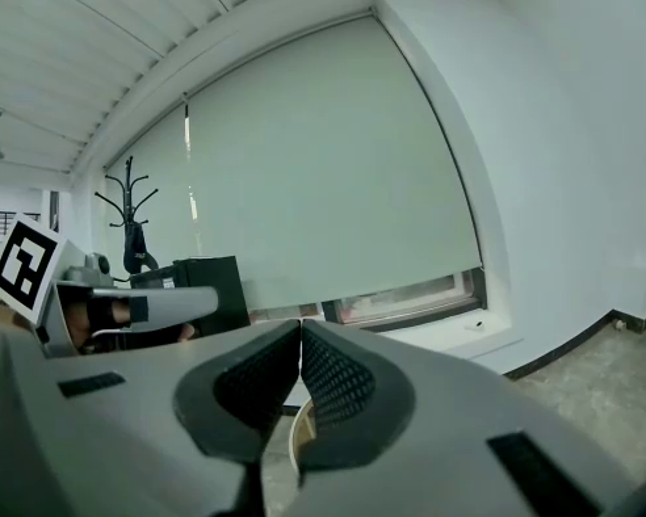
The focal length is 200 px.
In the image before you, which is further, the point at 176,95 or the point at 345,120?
the point at 176,95

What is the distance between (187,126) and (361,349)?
1933 mm

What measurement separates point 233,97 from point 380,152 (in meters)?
1.153

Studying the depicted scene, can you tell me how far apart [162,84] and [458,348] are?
2.770 m

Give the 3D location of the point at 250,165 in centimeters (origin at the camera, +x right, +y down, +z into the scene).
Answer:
(-46.1, -58.0, 111.6)

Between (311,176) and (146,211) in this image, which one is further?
(146,211)

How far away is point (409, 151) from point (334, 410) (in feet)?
3.785

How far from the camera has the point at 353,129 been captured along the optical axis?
96.6 centimetres

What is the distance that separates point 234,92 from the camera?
3.515ft

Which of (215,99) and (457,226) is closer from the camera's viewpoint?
(457,226)

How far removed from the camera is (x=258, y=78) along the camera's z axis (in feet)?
3.352

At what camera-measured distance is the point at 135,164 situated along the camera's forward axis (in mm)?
1391

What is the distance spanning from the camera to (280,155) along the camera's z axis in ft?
3.505

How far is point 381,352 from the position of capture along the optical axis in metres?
0.075

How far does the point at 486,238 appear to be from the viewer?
2.830 ft

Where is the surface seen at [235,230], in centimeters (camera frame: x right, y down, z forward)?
(-55.9, -17.1, 119.1)

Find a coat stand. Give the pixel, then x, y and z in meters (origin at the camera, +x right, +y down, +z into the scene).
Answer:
(129,214), at (-1.067, -0.203, 0.794)

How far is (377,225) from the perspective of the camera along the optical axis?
1016mm
